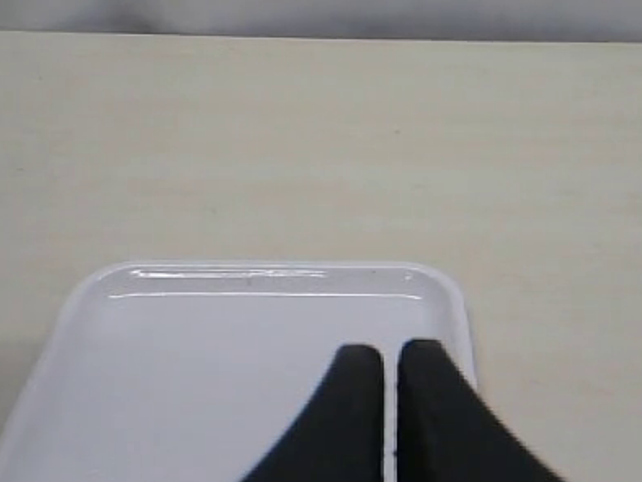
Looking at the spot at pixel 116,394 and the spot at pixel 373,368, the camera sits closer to the spot at pixel 373,368.
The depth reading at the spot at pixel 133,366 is 39.7 centimetres.
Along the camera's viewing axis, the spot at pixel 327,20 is 69.1 centimetres out.
